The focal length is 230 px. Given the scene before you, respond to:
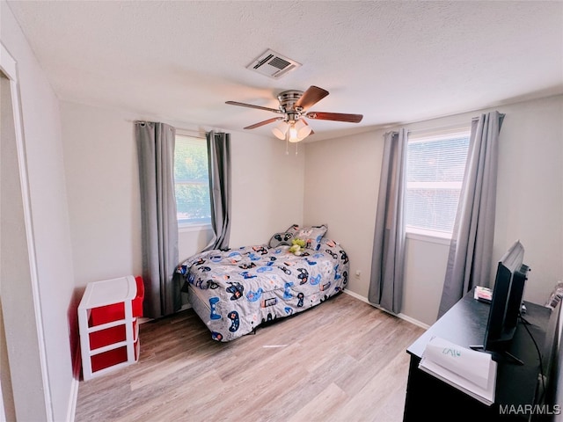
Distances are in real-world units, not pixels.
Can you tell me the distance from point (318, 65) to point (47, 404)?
233cm

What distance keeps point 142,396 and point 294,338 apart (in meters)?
1.37

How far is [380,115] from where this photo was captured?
2.45 meters

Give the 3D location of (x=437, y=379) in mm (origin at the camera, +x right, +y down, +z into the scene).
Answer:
(678, 732, 1007)

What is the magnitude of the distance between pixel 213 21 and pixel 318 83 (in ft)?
2.80

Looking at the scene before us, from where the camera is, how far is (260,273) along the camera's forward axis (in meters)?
2.54

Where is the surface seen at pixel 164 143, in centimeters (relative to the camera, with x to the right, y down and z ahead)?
(-129, -75, 257)

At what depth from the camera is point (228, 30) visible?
3.69 feet

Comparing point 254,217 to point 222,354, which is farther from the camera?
point 254,217

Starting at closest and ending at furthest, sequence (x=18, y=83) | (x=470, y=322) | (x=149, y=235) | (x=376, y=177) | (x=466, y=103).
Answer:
(x=18, y=83), (x=470, y=322), (x=466, y=103), (x=149, y=235), (x=376, y=177)

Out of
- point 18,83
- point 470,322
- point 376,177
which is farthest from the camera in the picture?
point 376,177

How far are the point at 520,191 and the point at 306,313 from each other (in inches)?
96.3

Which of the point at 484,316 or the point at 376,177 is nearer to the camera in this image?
the point at 484,316

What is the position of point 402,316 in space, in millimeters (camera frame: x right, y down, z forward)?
(1476, 1283, 2828)

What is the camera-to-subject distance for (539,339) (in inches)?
50.6

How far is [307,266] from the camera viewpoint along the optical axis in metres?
2.87

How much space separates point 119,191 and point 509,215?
12.4ft

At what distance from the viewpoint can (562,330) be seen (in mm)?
1115

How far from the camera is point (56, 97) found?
2.03 m

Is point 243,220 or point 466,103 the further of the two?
point 243,220

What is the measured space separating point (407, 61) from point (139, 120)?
2574 mm

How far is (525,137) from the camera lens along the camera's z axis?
6.49 feet

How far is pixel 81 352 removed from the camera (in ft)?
6.12
